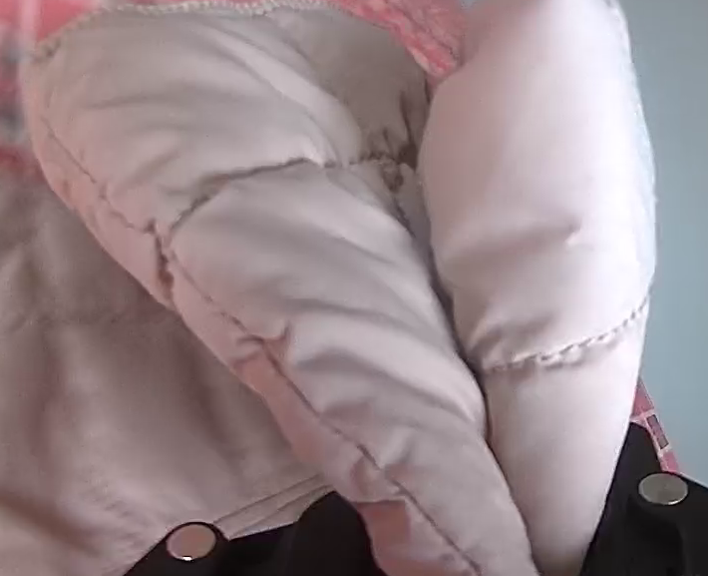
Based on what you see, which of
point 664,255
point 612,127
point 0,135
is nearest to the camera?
point 612,127

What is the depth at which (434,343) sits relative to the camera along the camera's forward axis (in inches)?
3.24

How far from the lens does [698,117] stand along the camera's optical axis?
1.057 m

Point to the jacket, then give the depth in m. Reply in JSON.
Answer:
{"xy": [317, 234], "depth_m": 0.085}

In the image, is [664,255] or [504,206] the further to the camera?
[664,255]

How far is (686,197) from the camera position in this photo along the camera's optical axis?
107.3 centimetres

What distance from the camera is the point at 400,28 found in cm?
60.2

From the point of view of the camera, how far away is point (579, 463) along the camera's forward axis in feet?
0.259

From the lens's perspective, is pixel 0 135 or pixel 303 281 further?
pixel 0 135

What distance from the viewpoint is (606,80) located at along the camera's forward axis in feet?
0.242

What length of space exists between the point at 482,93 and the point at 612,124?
0.061ft

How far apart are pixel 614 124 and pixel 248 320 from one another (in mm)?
56

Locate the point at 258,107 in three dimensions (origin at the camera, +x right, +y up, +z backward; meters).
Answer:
(-0.016, 0.029, -0.096)

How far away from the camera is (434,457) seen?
0.076m

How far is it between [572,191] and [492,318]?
0.020 meters

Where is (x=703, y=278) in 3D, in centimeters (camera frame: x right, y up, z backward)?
(67.7, 0.7, -105.1)

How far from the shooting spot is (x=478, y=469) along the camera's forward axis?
3.07 inches

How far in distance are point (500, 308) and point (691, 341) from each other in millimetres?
1176
